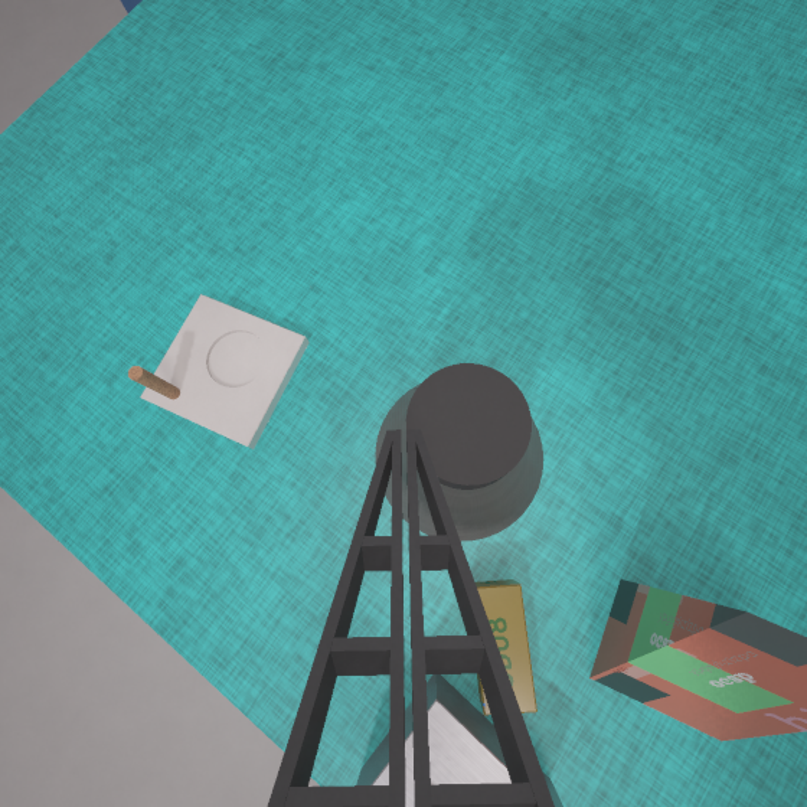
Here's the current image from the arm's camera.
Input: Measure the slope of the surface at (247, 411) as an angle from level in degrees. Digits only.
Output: 0
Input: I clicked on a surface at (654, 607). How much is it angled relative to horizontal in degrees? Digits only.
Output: 90
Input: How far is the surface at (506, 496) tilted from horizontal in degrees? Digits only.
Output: 65
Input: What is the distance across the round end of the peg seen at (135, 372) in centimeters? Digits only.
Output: 0.8
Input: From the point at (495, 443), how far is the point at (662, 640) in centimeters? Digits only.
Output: 14.4
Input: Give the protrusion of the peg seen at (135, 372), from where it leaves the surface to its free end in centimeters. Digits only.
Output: 3.9
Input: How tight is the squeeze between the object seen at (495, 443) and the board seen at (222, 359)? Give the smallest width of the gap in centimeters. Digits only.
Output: 8.6
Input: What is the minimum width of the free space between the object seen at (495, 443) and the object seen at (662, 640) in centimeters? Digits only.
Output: 7.5
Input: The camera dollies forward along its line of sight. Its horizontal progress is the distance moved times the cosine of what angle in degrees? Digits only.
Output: 75
